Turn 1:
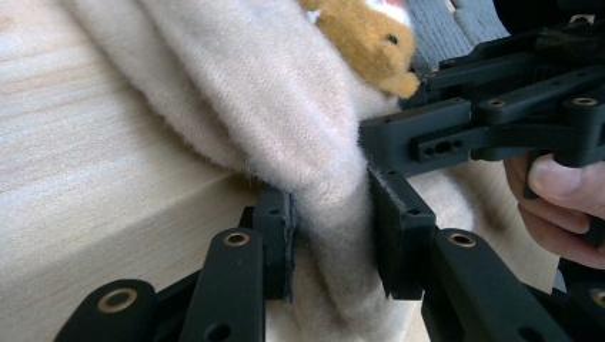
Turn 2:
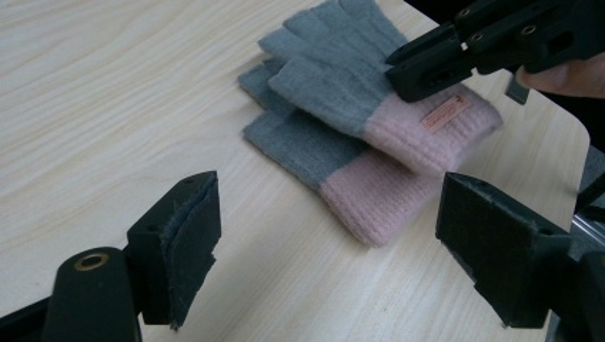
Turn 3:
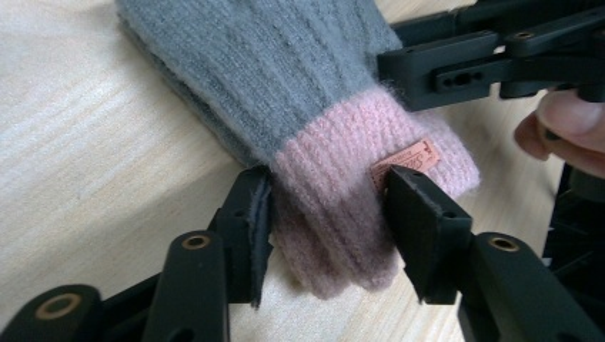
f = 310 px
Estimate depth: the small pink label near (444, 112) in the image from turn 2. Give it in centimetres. 17.5cm
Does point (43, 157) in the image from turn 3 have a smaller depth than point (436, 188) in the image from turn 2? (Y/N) Y
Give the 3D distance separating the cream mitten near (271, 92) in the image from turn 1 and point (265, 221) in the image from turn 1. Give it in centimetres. 3.3cm
